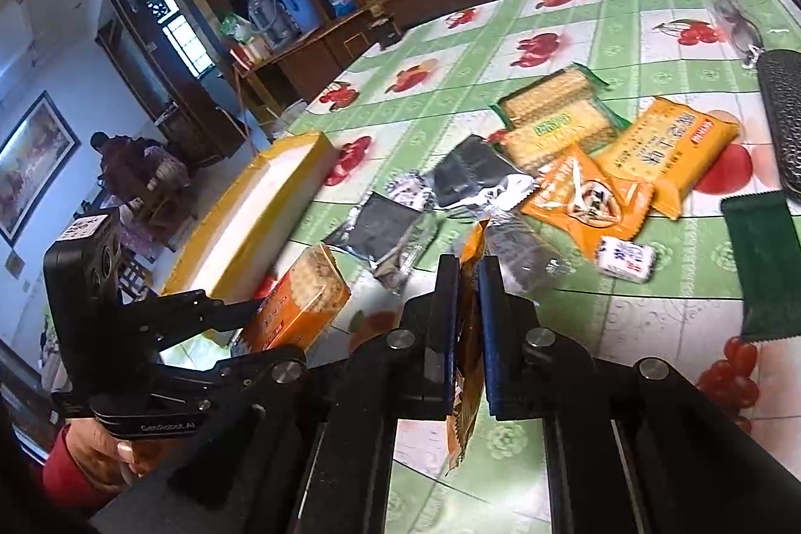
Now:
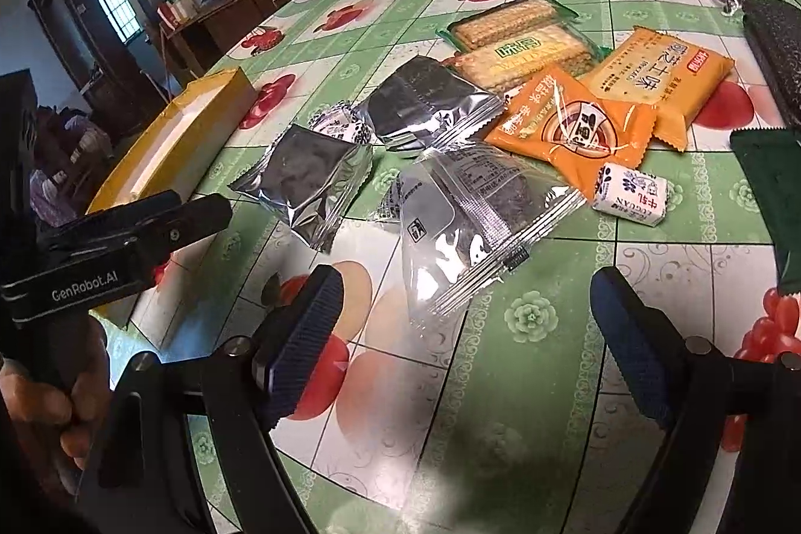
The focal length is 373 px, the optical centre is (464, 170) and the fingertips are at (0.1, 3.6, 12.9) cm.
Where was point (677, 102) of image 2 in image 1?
[674, 176]
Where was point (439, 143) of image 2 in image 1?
[485, 214]
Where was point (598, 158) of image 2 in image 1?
[604, 227]
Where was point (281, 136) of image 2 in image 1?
[363, 201]
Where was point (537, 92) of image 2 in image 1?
[561, 171]
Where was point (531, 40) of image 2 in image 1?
[563, 117]
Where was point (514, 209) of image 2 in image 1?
[530, 272]
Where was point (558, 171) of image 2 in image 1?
[572, 239]
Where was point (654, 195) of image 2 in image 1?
[639, 261]
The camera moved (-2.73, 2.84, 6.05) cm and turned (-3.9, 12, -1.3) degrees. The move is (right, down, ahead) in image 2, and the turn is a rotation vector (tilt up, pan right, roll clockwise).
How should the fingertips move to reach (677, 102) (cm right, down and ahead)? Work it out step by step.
Match in image 1: (674, 176)
Lens distortion: noticeable, but triangulation still works here
Without the rotation = (674, 176) rotated by (3.9, -12, 1.3) degrees = (581, 155)
Parallax in x = 581 − 677 = -96 px
Pixels from centre = 581 − 464 = 117 px
Depth = (focal length × move right − pixels from centre × move ahead) ÷ parallax = (373 × (-2.73) − 117 × 6.05) ÷ (-96) = (-1018.29 − 707.85) ÷ (-96) = -1726.14 ÷ (-96) = 18.0 cm
Right of the camera ≈ 11.8 cm
Down from the camera ≈ -3.7 cm
Offset = (right, down, depth) − fingertips = (11.8, -3.7, 18.0) − (0.1, 3.6, 12.9) = (11.7, -7.3, 5.1) cm
Would the fingertips close on that exact spot? no
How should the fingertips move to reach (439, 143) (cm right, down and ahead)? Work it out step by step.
Match in image 1: (485, 214)
Lens distortion: small
Without the rotation = (485, 214) rotated by (3.9, -12, 1.3) degrees = (406, 188)
Parallax in y = 188 − 143 = 45 px
Pixels from centre = 188 − 170 = 18 px
Depth = (focal length × move down − pixels from centre × move ahead) ÷ parallax = (373 × 2.84 − 18 × 6.05) ÷ 45 = (1059.32 − 108.9) ÷ 45 = 950.42 ÷ 45 = 21.1 cm
Right of the camera = (x − centre x) × depth ÷ focal length = (439 − 464) × 21.1 ÷ 373 = -1.4 cm
Down from the camera = (y − centre y) × depth ÷ focal length = (143 − 170) × 21.1 ÷ 373 = -1.5 cm
Offset = (right, down, depth) − fingertips = (-1.4, -1.5, 21.1) − (0.1, 3.6, 12.9) = (-1.5, -5.1, 8.2) cm
Would the fingertips close on that exact spot? no
